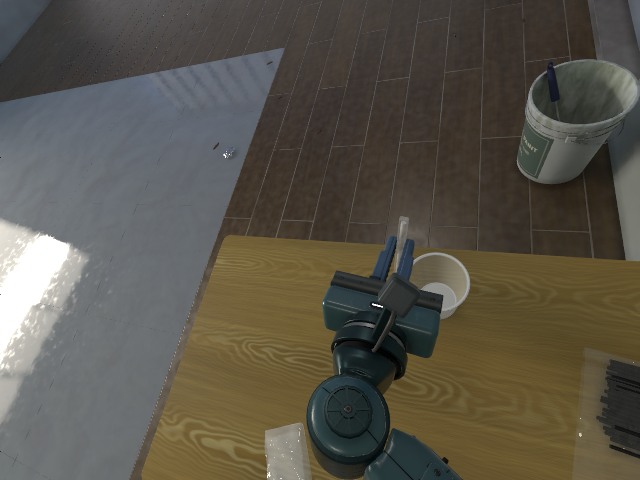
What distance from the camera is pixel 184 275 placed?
6.204 ft

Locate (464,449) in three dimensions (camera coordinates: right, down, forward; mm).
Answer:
(245, 355, 540)

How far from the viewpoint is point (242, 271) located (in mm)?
844

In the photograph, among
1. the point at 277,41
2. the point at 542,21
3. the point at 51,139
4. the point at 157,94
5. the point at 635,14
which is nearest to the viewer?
the point at 635,14

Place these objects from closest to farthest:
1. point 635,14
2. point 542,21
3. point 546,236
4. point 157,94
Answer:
point 546,236
point 635,14
point 542,21
point 157,94

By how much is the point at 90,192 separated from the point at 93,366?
4.769 ft

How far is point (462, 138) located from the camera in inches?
65.59

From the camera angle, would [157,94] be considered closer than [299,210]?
No

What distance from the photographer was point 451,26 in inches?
80.22

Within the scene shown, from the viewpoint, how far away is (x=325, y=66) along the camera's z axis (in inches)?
89.82

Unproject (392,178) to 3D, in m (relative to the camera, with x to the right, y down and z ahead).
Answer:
(0.387, -0.328, 1.703)

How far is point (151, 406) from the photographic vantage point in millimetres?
1601

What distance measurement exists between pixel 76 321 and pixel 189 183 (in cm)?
112.7

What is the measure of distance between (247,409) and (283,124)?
187.6 cm

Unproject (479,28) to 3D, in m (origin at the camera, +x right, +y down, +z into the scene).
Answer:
(0.975, -1.293, 1.952)

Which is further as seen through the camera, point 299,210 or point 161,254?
point 161,254

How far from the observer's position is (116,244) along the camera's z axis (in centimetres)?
220.9

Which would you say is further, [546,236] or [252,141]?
[252,141]

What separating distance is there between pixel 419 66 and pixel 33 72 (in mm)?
5044

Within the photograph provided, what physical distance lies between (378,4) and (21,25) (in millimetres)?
6001

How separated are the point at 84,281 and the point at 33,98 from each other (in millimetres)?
3170

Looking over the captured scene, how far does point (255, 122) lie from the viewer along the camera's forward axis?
2273 mm

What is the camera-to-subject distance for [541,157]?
1301 millimetres
